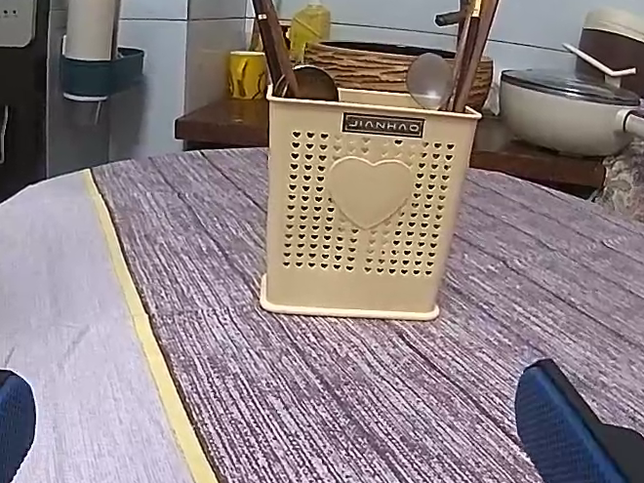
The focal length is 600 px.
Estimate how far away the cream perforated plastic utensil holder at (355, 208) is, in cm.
41.2
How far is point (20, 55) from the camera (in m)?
0.88
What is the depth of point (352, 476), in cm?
26.9
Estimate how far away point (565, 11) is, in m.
1.28
